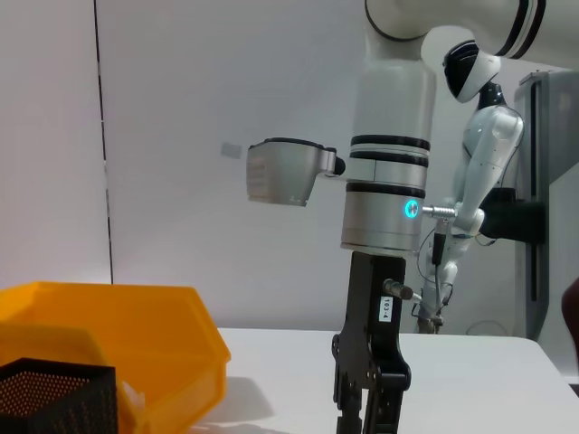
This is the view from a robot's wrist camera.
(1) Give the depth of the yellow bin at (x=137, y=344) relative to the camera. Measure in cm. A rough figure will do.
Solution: 52 cm
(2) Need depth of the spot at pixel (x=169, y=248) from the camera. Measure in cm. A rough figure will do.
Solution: 84 cm
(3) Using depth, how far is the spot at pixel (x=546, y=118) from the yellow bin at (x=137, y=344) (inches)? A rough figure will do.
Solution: 64 in
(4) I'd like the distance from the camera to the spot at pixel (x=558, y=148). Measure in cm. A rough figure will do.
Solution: 174 cm
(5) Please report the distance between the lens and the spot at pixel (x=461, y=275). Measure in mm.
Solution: 2452 mm
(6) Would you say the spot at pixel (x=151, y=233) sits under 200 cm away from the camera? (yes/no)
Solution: yes
